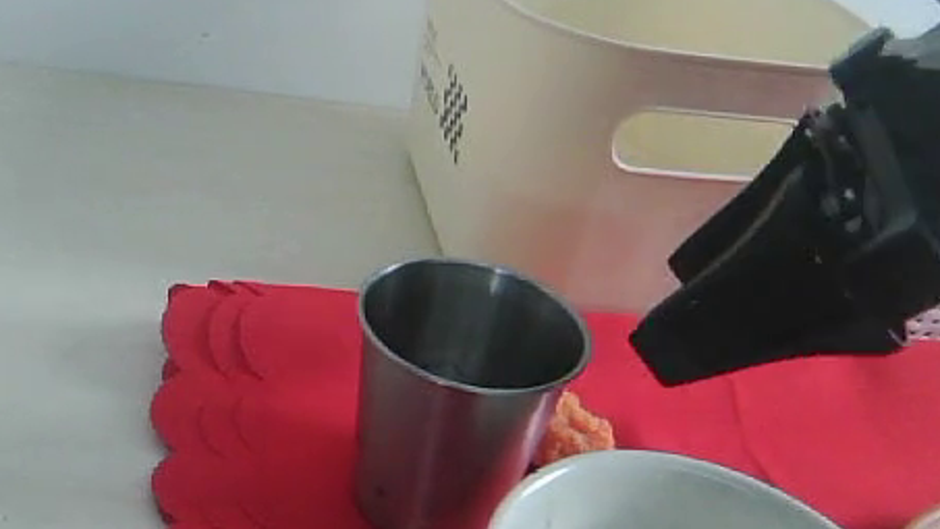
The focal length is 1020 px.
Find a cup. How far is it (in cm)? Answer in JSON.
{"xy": [472, 349], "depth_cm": 35.8}
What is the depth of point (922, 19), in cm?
66.1
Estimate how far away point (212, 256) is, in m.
0.494
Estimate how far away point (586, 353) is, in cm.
31.3
